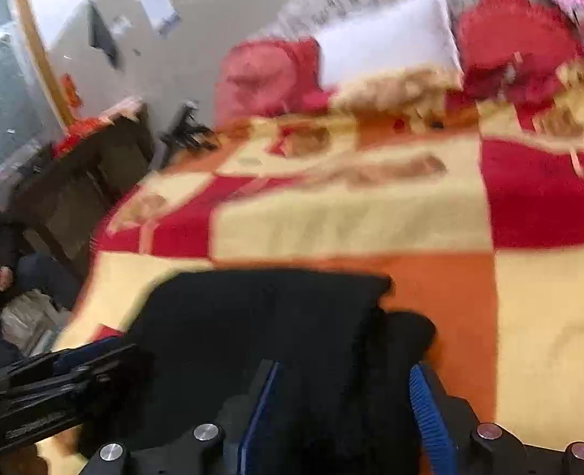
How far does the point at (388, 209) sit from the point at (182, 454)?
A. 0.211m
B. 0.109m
A. 0.211m
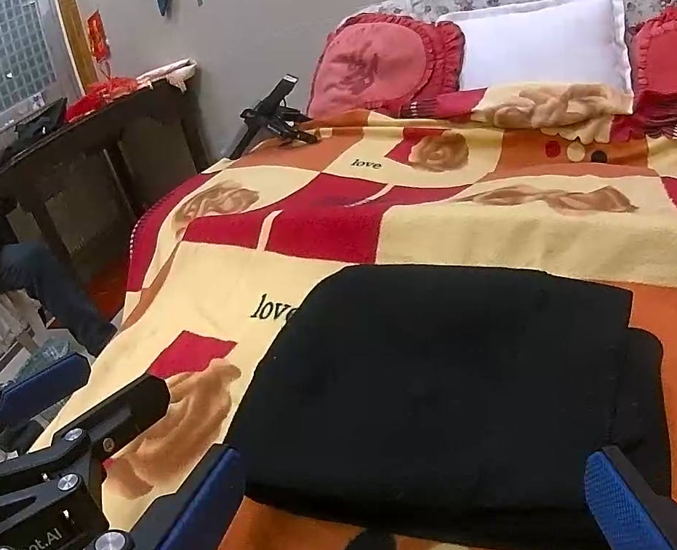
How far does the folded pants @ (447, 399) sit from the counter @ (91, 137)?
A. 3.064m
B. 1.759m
B. 1.759m
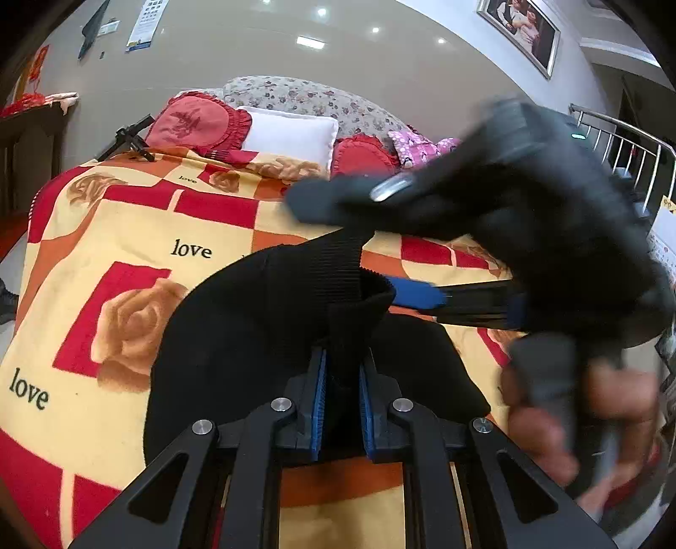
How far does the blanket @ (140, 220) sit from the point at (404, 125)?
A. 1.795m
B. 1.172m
B. 1.172m
